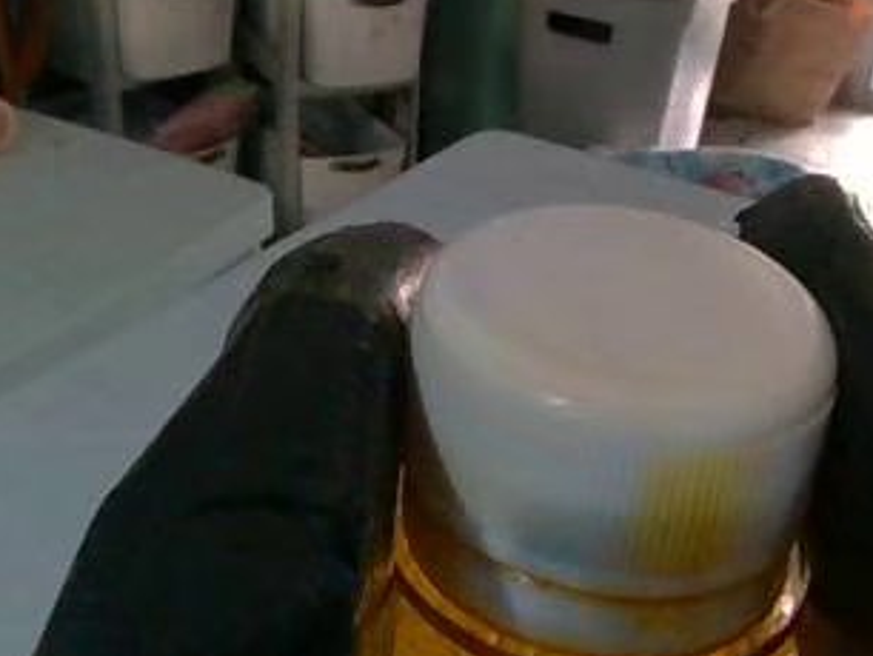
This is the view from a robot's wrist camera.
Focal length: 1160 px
Operator: Please provide the camera-relative position of the orange juice bottle as an (x, y, z) triple in m, using the convention x right, y down, z forward.
Robot: (0.006, 0.027, 0.071)
